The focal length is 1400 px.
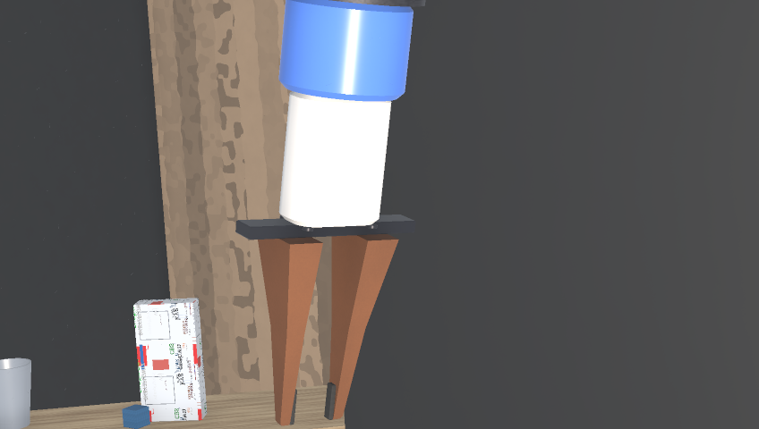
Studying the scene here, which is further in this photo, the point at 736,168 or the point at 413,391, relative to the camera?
the point at 413,391

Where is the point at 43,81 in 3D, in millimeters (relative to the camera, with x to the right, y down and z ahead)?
(-926, -366, 3844)

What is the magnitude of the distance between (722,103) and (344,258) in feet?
0.635

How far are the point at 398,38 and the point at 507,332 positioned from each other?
0.654 ft

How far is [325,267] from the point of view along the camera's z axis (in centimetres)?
384.9

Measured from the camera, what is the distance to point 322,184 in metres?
0.620

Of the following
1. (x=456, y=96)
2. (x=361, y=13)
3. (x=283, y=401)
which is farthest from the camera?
(x=456, y=96)

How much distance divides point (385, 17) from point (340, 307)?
143 mm

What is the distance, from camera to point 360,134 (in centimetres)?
62.4

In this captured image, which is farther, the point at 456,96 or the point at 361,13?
the point at 456,96

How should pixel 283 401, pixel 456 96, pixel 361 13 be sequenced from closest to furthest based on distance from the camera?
pixel 361 13 < pixel 283 401 < pixel 456 96

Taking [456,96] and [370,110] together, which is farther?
[456,96]

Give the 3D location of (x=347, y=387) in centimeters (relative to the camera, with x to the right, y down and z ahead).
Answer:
(-1.5, 8.3, 66.6)

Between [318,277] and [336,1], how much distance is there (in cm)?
328.9

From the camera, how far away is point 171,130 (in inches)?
163.27

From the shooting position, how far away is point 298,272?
624 mm

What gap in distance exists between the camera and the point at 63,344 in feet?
12.919

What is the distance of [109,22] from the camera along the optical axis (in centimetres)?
402.2

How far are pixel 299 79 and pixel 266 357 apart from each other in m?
3.476

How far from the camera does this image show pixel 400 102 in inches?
29.56

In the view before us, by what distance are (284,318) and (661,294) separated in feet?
0.628

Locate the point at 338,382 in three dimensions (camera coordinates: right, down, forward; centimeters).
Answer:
(-1.9, 8.0, 66.3)

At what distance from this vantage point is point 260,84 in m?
3.899
